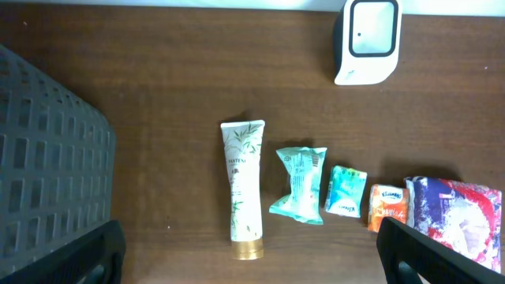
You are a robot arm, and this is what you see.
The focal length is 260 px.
Input: Assuming the fingertips can cover 10 centimetres in a straight line, is the gold cap seen at (246, 249) close enough for them to reach?
[1] No
[2] Yes
Output: 1
Input: Is 40 centimetres of forward travel enough to carry the fingertips beyond the point where they line up with the teal pouch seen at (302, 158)?
[1] No
[2] Yes
Output: 2
Input: As the frame is displayed, does the gold cap seen at (246, 249) sit down or up from the teal pouch?
[1] up
[2] down
Output: 2
Input: Name the horizontal side of the gripper, as seen in the picture, where the teal pouch is.
[1] left
[2] right
Output: 2
